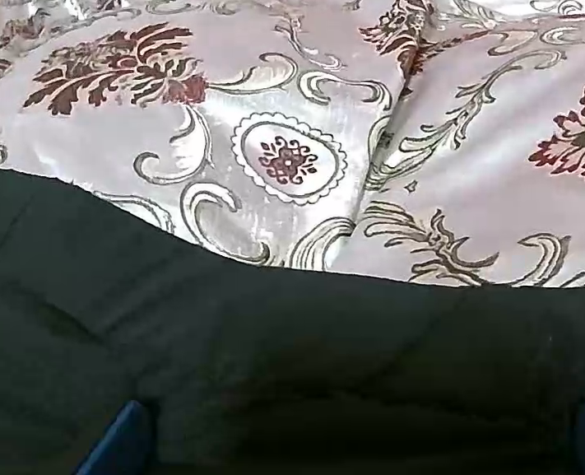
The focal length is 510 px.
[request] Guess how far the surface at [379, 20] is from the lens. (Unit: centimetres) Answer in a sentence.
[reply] The estimated depth of the surface at [379, 20] from the camera is 49.1 centimetres.
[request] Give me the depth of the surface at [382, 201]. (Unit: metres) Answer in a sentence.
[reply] The camera sees the surface at [382, 201] at a depth of 0.348 metres.
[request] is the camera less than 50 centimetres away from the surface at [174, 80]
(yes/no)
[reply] Yes.
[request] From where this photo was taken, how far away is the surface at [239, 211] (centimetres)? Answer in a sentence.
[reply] From the viewpoint of this photo, the surface at [239, 211] is 32.8 centimetres away.
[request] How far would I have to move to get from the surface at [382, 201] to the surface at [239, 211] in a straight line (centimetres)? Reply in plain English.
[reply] Straight-line distance, the surface at [382, 201] to the surface at [239, 211]: 9.9 centimetres.
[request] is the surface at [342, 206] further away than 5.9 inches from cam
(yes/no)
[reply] Yes.
